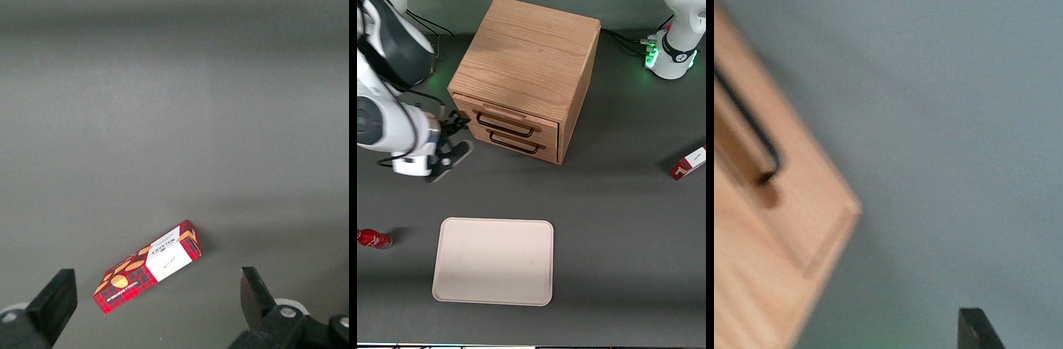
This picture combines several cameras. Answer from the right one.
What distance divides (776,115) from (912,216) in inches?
7.28

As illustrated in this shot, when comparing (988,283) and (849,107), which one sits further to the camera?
(988,283)

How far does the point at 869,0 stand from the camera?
17.45 inches

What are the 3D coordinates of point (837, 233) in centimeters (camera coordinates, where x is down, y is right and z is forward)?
(5.9, -5.2, 47.4)

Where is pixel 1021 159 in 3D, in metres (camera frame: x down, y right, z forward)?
(-0.015, 0.129, 0.478)

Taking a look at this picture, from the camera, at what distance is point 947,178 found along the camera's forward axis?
0.503 metres

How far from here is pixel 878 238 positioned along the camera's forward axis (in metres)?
0.550

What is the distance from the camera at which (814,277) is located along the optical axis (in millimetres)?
402

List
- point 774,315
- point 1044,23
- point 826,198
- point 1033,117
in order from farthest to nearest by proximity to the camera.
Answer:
point 826,198 > point 1033,117 > point 1044,23 > point 774,315

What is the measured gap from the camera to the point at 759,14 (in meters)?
0.469

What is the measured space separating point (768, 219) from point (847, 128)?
15.9cm

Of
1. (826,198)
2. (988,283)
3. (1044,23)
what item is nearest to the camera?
(1044,23)

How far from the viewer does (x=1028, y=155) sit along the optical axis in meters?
0.475

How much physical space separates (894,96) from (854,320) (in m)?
0.298

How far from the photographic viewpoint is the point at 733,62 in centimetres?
45.1

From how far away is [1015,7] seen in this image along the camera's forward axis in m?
0.422

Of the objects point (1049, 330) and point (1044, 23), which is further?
point (1049, 330)

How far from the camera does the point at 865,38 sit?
1.504ft

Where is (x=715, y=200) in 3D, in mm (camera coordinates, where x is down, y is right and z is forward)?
(19, -125, 330)

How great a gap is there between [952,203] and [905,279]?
0.117 meters

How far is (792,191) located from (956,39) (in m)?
0.209

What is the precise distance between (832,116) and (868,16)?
0.111 metres

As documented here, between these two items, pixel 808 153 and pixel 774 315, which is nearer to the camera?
pixel 774 315
